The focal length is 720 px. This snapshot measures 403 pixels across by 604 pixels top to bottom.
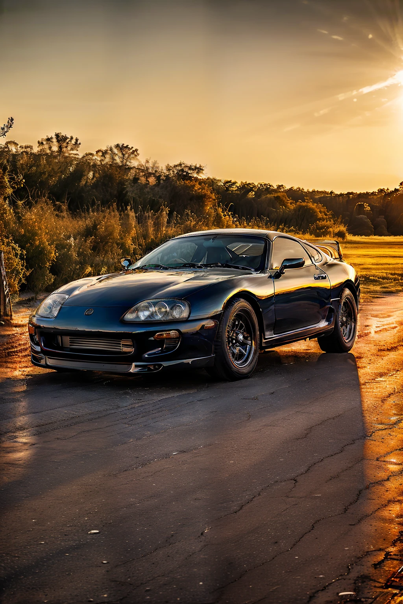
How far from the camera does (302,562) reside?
310cm

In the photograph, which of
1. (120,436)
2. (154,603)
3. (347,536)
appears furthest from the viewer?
(120,436)

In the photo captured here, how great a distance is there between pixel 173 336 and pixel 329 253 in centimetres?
389

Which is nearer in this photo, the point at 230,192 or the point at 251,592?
the point at 251,592

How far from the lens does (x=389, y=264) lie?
27.0 meters

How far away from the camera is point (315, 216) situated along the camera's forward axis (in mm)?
52875

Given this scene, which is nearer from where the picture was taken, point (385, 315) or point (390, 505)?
point (390, 505)

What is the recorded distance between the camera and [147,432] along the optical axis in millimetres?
5234

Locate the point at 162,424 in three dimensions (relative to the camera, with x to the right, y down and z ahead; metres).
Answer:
(-0.29, 0.93, 5.44)

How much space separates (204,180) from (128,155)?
4379mm

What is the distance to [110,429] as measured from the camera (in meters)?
5.31

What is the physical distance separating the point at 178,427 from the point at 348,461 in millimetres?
1368

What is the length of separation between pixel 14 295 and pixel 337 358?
6.73m

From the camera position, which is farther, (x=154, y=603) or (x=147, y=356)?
(x=147, y=356)

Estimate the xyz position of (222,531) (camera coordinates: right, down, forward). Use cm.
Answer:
(10, 110, 344)

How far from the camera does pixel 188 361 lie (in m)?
6.65

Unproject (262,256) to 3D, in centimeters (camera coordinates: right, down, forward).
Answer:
(68, -50, 802)

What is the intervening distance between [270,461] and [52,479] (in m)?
1.35

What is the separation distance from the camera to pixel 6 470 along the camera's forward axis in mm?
4367

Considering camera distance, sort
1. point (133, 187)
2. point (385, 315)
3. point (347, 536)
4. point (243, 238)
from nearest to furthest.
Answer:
1. point (347, 536)
2. point (243, 238)
3. point (385, 315)
4. point (133, 187)

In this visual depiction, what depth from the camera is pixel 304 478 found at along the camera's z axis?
4227 mm

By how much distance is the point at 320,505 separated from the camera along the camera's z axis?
12.4 ft

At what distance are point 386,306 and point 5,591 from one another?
12152mm
